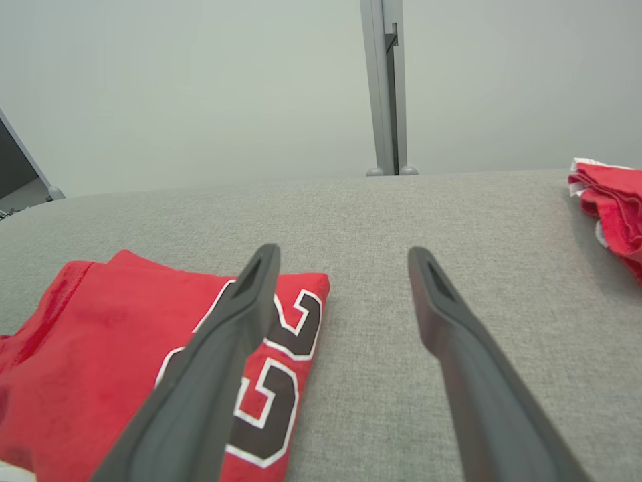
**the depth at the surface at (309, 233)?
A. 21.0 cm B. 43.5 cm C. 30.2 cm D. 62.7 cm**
C. 30.2 cm

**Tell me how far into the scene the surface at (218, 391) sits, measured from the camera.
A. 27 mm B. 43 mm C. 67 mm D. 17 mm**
C. 67 mm

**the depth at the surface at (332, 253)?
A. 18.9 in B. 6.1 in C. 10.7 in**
C. 10.7 in

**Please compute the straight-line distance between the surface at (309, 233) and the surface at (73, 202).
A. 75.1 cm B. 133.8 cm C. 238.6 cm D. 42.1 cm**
D. 42.1 cm

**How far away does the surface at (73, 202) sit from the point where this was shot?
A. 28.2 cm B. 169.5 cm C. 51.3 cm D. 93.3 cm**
C. 51.3 cm

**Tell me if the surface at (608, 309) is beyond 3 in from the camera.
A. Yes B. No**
A. Yes

